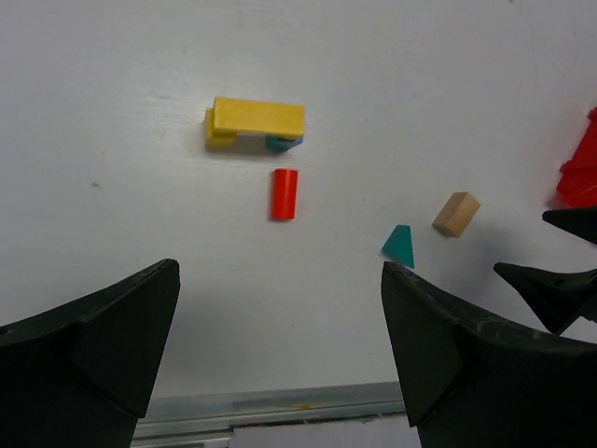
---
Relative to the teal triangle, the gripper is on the left.
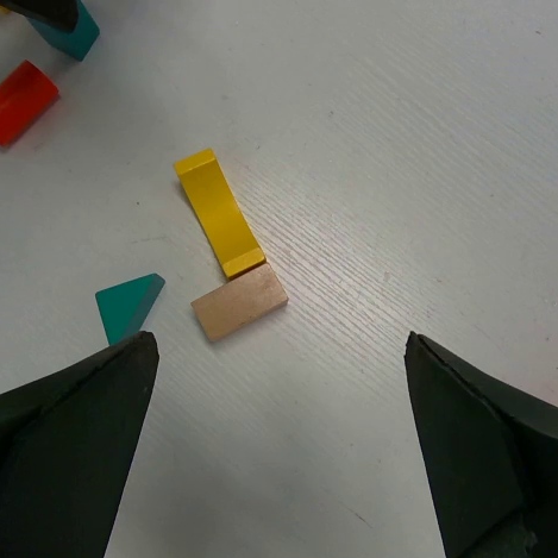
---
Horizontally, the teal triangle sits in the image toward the left.
